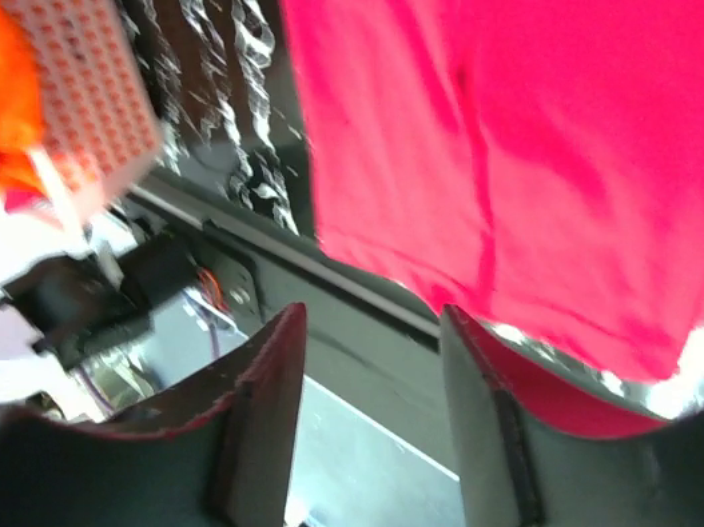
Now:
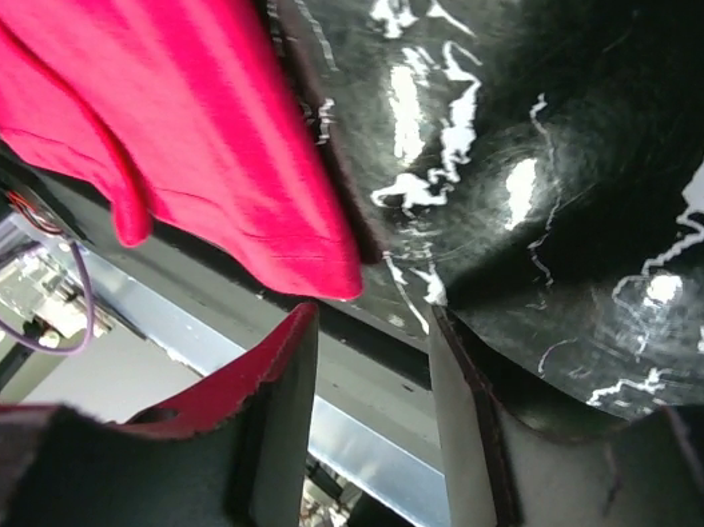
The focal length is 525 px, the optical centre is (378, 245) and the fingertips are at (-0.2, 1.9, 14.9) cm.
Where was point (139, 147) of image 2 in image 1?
[510, 265]
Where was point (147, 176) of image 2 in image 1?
[496, 285]
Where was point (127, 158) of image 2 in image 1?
[491, 272]
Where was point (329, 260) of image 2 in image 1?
[670, 356]
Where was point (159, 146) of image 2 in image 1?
[535, 266]
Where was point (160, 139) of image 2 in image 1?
[542, 262]
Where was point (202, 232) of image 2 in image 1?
[521, 328]
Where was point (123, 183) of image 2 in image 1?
[455, 287]
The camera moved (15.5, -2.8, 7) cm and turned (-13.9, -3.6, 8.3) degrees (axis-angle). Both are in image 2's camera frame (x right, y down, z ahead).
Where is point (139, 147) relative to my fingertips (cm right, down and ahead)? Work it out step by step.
Match in image 1: (510, 265)
Lens distortion: small
Without the rotation = (510, 265) rotated by (13.9, 3.6, -8.3) degrees = (542, 113)
Shift in x = 542 - 139 = 403 px
Pixels from centre = 542 - 378 = 164 px
Depth = (focal length * move right - pixels from centre * move ahead) / shift = (525 * 15.5 - 164 * 7) / 403 = (8137.5 - 1148) / 403 = 6989.5 / 403 = 17.3 cm
Right of the camera = (x - centre x) * depth / focal length = (139 - 378) * 17.3 / 525 = -7.9 cm
Down from the camera = (y - centre y) * depth / focal length = (147 - 245) * 17.3 / 525 = -3.2 cm
Offset = (right, down, depth) - fingertips = (-7.9, -3.2, 17.3) - (-0.2, 1.9, 14.9) = (-7.7, -5.1, 2.4) cm
Would the fingertips close on that exact spot? no
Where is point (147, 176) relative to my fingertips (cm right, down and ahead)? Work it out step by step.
Match in image 1: (496, 285)
Lens distortion: small
Without the rotation = (496, 285) rotated by (13.9, 3.6, -8.3) degrees = (529, 136)
Shift in x = 529 - 147 = 382 px
Pixels from centre = 529 - 378 = 151 px
Depth = (focal length * move right - pixels from centre * move ahead) / shift = (525 * 15.5 - 151 * 7) / 382 = (8137.5 - 1057) / 382 = 7080.5 / 382 = 18.5 cm
Right of the camera = (x - centre x) * depth / focal length = (147 - 378) * 18.5 / 525 = -8.1 cm
Down from the camera = (y - centre y) * depth / focal length = (176 - 245) * 18.5 / 525 = -2.4 cm
Offset = (right, down, depth) - fingertips = (-8.1, -2.4, 18.5) - (-0.2, 1.9, 14.9) = (-7.9, -4.3, 3.6) cm
Would the fingertips close on that exact spot? no
